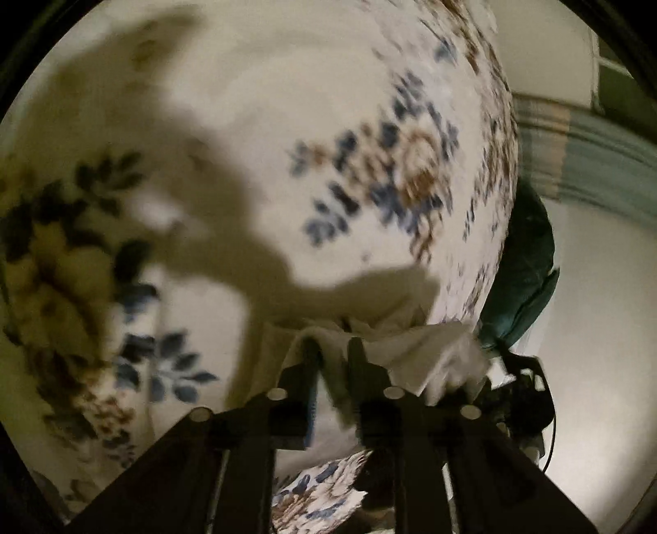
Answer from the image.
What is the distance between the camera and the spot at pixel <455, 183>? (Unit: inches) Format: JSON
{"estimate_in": 11.0}
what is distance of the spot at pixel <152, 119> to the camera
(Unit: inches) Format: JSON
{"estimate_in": 2.8}
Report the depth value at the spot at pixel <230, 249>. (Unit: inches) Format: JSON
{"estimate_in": 4.6}
